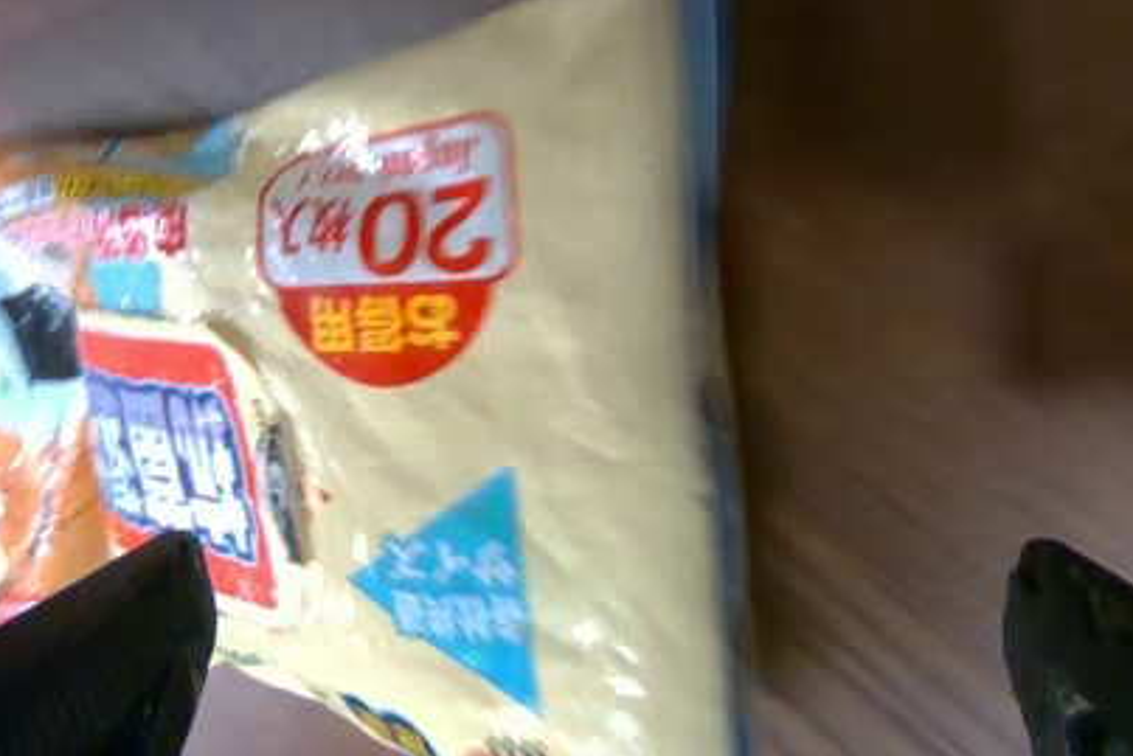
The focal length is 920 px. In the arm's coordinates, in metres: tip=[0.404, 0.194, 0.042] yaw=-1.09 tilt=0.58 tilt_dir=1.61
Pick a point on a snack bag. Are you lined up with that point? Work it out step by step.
Snack bag: at (330, 318)
Going straight down, the gripper lands at: (699, 500)
Gap right in the image ≈ -0.048 m
Gap up in the image ≈ 0.020 m
Image right, in the arm's axes = (cos(yaw), sin(yaw)) = (cos(-1.09), sin(-1.09)) = (0.462, -0.887)
Image up, in the arm's axes = (-sin(yaw), cos(yaw)) = (0.887, 0.462)
Move = gap right × image right + gap up × image up = -0.048 × (0.462, -0.887) + 0.020 × (0.887, 0.462) = (-0.004, 0.052) m
New position = tip + move = (0.404, 0.194) + (-0.004, 0.052) = (0.400, 0.246) m
Length of the move = √((-0.004)² + 0.052²) = 0.052 m
Lined up (within 0.02 m)? 0.052 ≥ 0.02, so no
